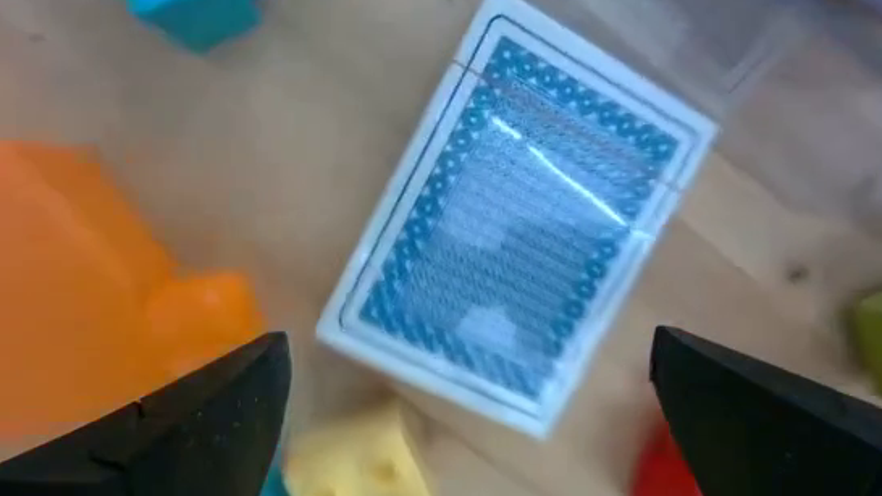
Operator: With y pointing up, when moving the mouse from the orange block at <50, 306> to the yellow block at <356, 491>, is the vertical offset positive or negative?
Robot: negative
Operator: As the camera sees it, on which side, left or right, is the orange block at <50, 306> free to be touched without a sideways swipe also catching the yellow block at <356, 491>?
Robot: left
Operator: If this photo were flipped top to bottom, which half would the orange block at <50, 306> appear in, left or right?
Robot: left
